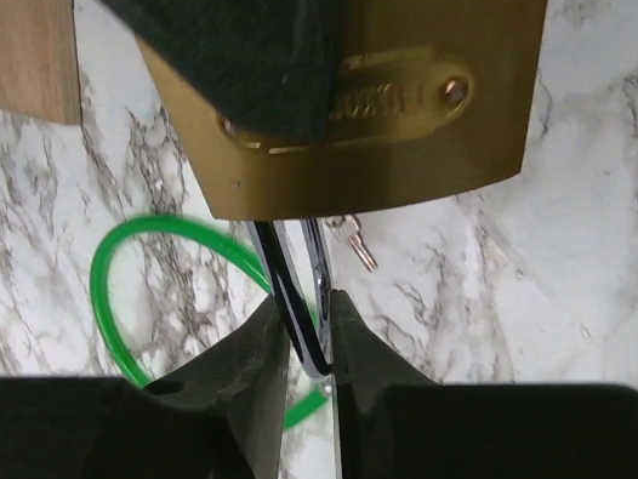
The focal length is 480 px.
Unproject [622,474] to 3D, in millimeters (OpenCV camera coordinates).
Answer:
(19, 15, 29)

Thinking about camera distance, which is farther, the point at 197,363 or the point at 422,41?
the point at 197,363

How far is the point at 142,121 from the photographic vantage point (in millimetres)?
335

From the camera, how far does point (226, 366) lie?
0.085 metres

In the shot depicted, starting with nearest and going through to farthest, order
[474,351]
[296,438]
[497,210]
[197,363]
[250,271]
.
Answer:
[197,363]
[497,210]
[474,351]
[250,271]
[296,438]

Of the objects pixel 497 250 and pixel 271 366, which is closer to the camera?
pixel 271 366

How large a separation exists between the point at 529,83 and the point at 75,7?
35.5cm

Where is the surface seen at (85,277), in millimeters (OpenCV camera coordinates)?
(-205, 33, 421)

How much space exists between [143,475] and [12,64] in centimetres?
41.3

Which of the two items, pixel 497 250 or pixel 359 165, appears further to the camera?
pixel 497 250

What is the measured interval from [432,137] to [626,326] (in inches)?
8.39

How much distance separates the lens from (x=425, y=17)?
64 millimetres

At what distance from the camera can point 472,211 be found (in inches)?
9.74

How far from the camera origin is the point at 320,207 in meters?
0.082

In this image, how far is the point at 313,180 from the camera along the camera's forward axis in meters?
0.079

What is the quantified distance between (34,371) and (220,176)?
54.5 centimetres

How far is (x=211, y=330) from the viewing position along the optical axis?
367mm

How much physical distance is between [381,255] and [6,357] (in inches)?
18.87

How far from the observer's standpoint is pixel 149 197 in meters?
0.354

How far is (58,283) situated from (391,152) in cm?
44.9

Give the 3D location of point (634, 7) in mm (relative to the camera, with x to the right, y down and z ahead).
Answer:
(131, -96, 191)

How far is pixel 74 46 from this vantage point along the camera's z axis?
13.37 inches

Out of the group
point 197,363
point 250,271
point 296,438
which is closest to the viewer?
point 197,363
